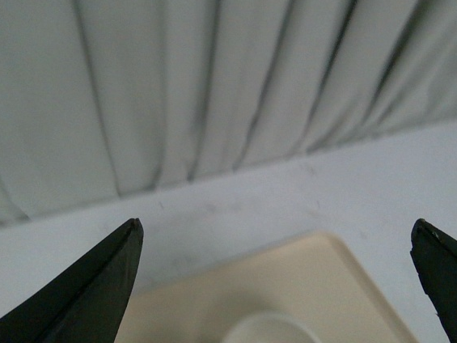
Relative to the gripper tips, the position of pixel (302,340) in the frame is lower.
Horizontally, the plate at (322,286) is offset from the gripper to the right.
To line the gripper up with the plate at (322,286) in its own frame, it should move 9 cm to the right and 26 cm down.
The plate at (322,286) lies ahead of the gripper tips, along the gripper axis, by 18 cm.
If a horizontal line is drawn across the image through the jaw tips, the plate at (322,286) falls below it.
